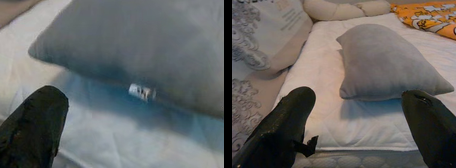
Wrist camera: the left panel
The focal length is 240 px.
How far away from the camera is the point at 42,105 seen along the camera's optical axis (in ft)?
0.279

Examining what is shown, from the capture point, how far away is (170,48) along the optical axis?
240 mm

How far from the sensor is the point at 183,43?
0.237 m

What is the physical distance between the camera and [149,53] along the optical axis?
0.246m

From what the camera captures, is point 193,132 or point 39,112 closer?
point 39,112

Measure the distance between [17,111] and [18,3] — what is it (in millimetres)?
540

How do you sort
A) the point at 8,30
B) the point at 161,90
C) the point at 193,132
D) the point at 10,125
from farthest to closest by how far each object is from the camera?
the point at 8,30 > the point at 193,132 > the point at 161,90 > the point at 10,125

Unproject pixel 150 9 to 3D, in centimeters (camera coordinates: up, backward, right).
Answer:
(8.3, -26.5, 4.3)

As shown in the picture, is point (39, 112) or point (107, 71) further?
point (107, 71)

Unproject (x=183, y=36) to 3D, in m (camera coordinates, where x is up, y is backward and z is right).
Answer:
(0.048, -0.240, 0.073)

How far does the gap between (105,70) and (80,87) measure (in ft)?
0.409

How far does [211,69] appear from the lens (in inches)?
8.86

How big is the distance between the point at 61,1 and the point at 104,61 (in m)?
0.379

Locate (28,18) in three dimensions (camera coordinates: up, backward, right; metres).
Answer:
(0.146, -0.553, -0.186)

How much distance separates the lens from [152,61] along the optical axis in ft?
0.801

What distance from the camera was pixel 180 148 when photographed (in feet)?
0.954

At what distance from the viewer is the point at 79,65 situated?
28.9 cm

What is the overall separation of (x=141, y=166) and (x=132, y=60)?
141 mm

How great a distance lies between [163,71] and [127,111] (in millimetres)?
116

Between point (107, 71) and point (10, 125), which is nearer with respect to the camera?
point (10, 125)

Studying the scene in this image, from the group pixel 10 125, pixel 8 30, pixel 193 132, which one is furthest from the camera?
pixel 8 30

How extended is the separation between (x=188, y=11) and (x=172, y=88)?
0.283ft

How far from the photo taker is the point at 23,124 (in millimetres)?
72
